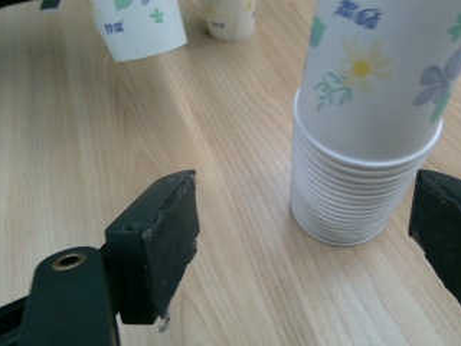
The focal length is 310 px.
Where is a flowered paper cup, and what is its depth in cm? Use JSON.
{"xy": [391, 46], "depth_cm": 9.8}
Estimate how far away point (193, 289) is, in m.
0.200
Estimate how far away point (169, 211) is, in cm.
7.6
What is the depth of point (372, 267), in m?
0.206
